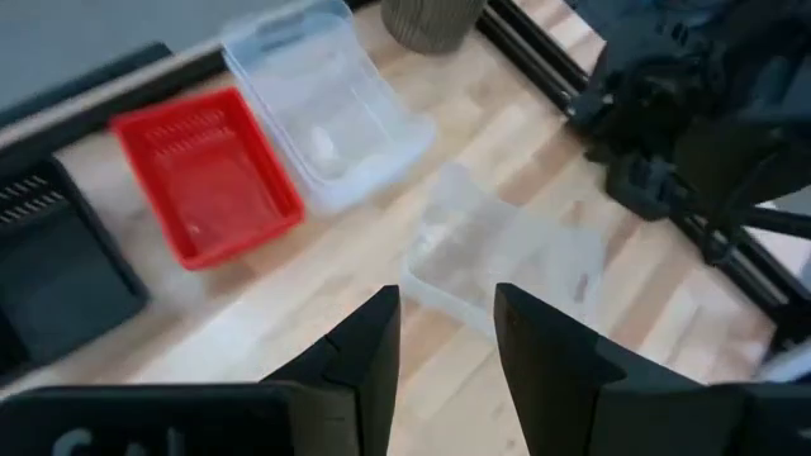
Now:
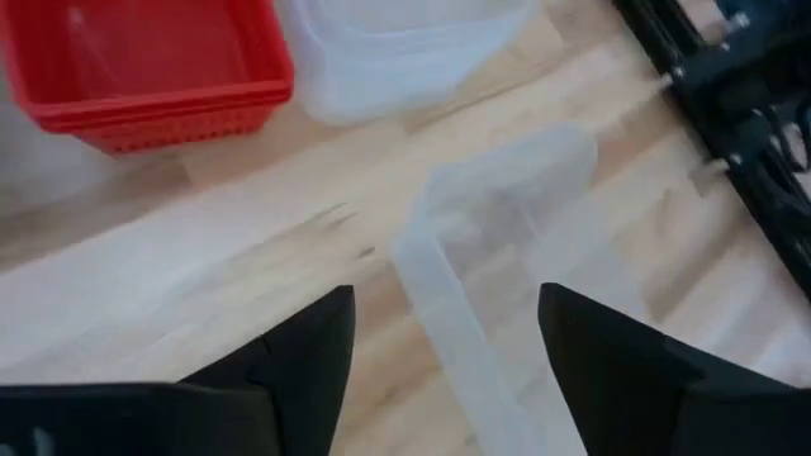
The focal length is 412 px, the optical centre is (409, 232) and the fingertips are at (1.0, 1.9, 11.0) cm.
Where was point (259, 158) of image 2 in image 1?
[292, 250]
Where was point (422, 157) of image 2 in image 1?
[393, 223]
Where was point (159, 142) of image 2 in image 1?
[235, 256]
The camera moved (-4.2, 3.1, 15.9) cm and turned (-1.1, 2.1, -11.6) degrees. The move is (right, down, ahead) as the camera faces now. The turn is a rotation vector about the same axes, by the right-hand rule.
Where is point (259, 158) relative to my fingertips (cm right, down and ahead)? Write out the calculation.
Match in image 1: (292, 250)
Lens distortion: small
Corrected for the turn = (292, 250) rotated by (1.1, -2.1, 11.6) degrees = (275, 217)
Parallax in y = 217 - 158 = 59 px
Pixels from centre = 217 - 232 = -15 px
Depth = (focal length * move down - pixels from centre * move ahead) / parallax = (412 * 3.1 - (-15) * 15.9) / 59 = (1277.2 - (-238.5)) / 59 = 1515.7 / 59 = 25.7 cm
Right of the camera = (x - centre x) * depth / focal length = (259 - 409) * 25.7 / 412 = -9.4 cm
Down from the camera = (y - centre y) * depth / focal length = (158 - 232) * 25.7 / 412 = -4.6 cm
Offset = (right, down, depth) - fingertips = (-9.4, -4.6, 25.7) - (1.0, 1.9, 11.0) = (-10.4, -6.5, 14.7) cm
Between the fingers? no
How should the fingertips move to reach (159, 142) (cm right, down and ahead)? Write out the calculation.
Match in image 1: (235, 256)
Lens distortion: small
Corrected for the turn = (235, 256) rotated by (1.1, -2.1, 11.6) degrees = (217, 211)
Parallax in y = 211 - 142 = 69 px
Pixels from centre = 211 - 232 = -21 px
Depth = (focal length * move down - pixels from centre * move ahead) / parallax = (412 * 3.1 - (-21) * 15.9) / 69 = (1277.2 - (-333.9)) / 69 = 1611.1 / 69 = 23.3 cm
Right of the camera ≈ -14.3 cm
Down from the camera ≈ -5.2 cm
Offset = (right, down, depth) - fingertips = (-14.3, -5.2, 23.3) - (1.0, 1.9, 11.0) = (-15.3, -7.1, 12.3) cm
Between the fingers? no
